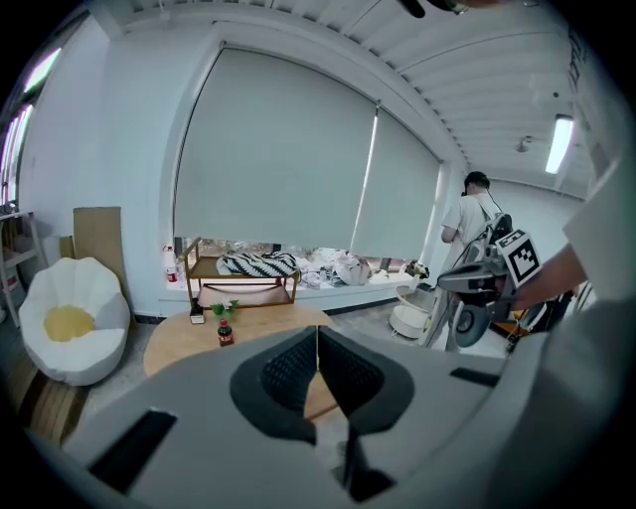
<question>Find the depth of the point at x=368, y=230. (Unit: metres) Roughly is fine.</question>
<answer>approximately 1.75 m</answer>
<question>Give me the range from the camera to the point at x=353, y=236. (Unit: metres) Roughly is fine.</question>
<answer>approximately 1.69 m</answer>
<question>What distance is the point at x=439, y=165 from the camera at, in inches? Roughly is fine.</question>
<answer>approximately 82 in</answer>
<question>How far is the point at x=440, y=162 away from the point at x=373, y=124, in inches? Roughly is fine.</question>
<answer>approximately 71 in</answer>
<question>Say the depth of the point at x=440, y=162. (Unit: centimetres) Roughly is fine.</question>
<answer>approximately 207 cm</answer>
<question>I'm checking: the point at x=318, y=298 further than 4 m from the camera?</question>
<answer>no</answer>
